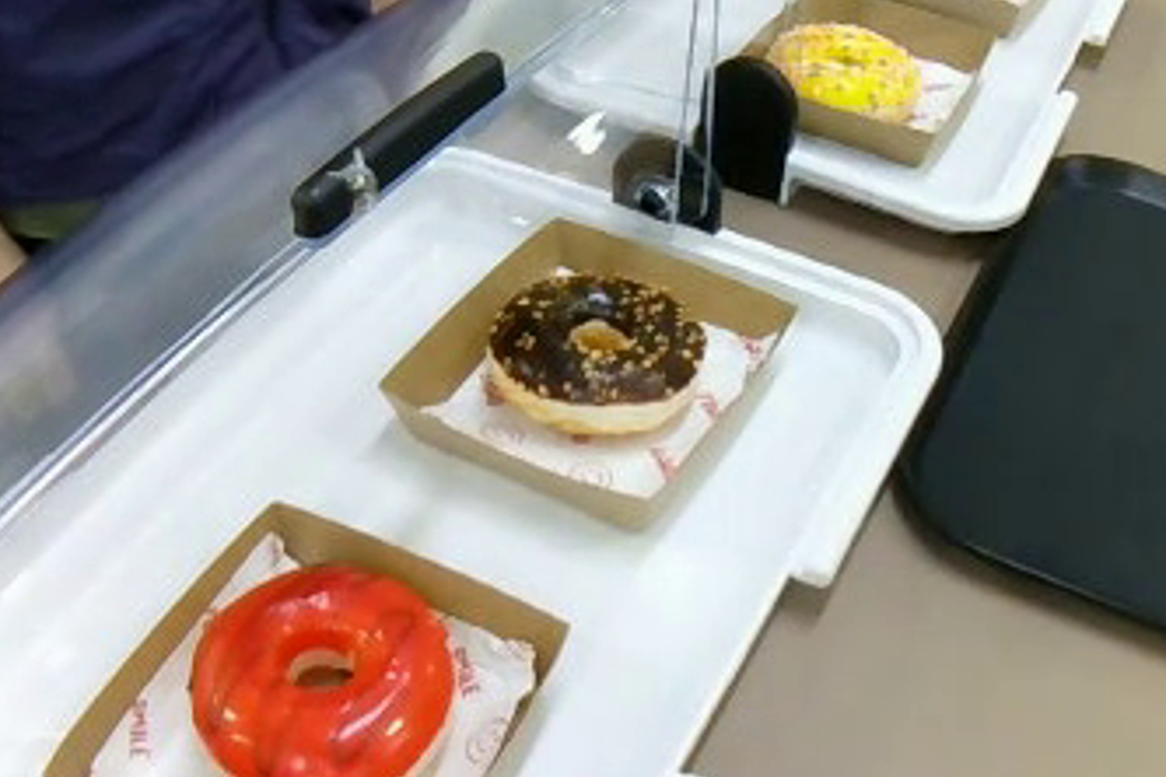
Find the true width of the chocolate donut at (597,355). 9.3 cm
